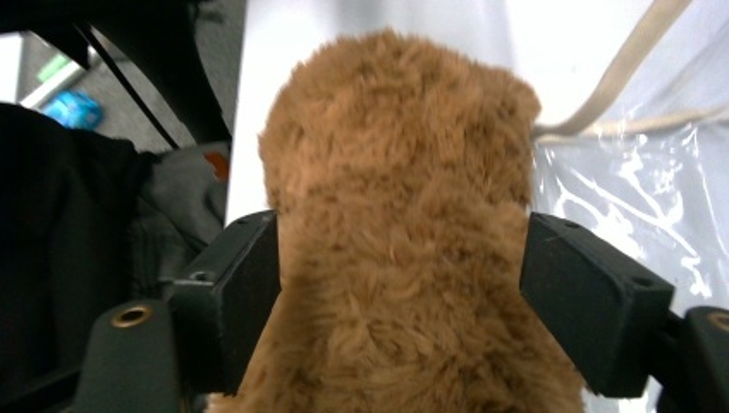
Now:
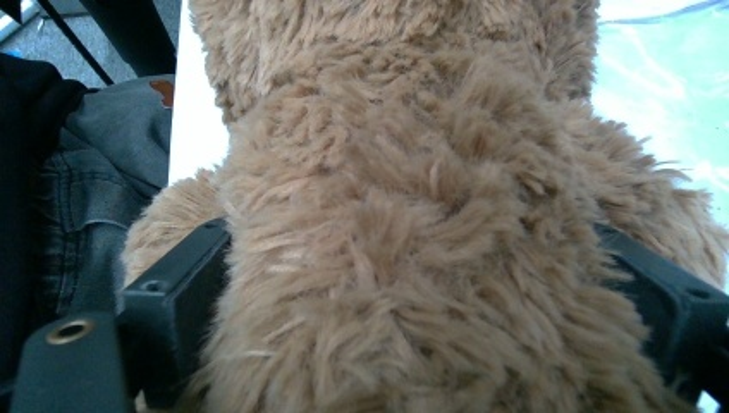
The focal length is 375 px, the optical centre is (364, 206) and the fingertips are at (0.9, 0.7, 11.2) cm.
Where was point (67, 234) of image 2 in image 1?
[142, 289]
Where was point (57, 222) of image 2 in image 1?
[136, 279]
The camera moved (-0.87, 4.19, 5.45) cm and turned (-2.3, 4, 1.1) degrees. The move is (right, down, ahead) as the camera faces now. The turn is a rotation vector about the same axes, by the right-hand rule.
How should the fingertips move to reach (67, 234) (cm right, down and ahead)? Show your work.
Match in image 1: (142, 289)
Lens distortion: small
Corrected for the turn = (142, 289) rotated by (2.3, -4, -1.1) degrees = (109, 281)
Disparity in y = 281 − 234 = 47 px
Pixels from centre = 281 − 206 = 75 px
Depth = (focal length × move down − pixels from centre × move ahead) / disparity = (375 × 4.19 − 75 × 5.45) / 47 = (1571.25 − 408.75) / 47 = 1162.5 / 47 = 24.7 cm
Right of the camera ≈ -19.8 cm
Down from the camera ≈ 1.9 cm
Offset = (right, down, depth) − fingertips = (-19.8, 1.9, 24.7) − (0.9, 0.7, 11.2) = (-20.7, 1.2, 13.5) cm
Would the fingertips close on that exact spot? no
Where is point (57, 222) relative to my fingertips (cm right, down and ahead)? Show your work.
Match in image 1: (136, 279)
Lens distortion: small
Corrected for the turn = (136, 279) rotated by (2.3, -4, -1.1) degrees = (102, 271)
Disparity in y = 271 − 222 = 49 px
Pixels from centre = 271 − 206 = 65 px
Depth = (focal length × move down − pixels from centre × move ahead) / disparity = (375 × 4.19 − 65 × 5.45) / 49 = (1571.25 − 354.25) / 49 = 1217 / 49 = 24.8 cm
Right of the camera ≈ -20.5 cm
Down from the camera ≈ 1.1 cm
Offset = (right, down, depth) − fingertips = (-20.5, 1.1, 24.8) − (0.9, 0.7, 11.2) = (-21.4, 0.4, 13.6) cm
Would the fingertips close on that exact spot? no
